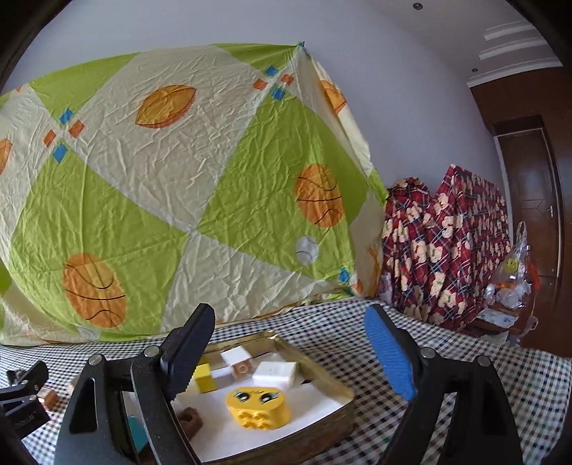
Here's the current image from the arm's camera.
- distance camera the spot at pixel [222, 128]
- 424 millimeters.
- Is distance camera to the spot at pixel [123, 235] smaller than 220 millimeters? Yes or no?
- No.
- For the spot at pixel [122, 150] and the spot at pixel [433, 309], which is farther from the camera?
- The spot at pixel [433, 309].
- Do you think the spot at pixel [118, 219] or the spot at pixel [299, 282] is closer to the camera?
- The spot at pixel [118, 219].
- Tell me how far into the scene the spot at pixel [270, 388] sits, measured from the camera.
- 195 millimeters.
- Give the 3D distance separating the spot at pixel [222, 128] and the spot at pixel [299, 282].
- 396 millimeters.
